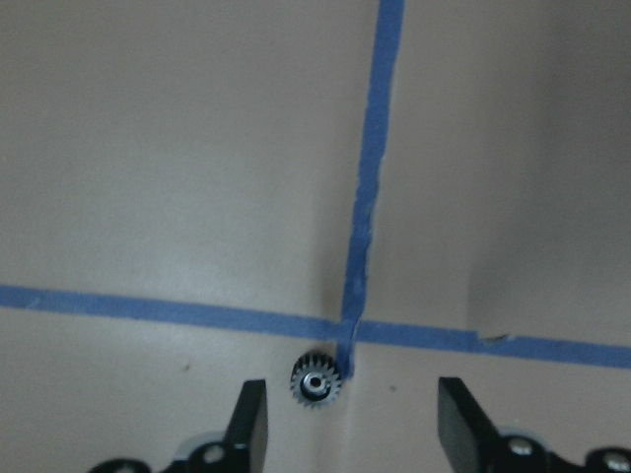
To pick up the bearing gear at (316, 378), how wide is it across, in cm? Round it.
Maybe 2 cm.
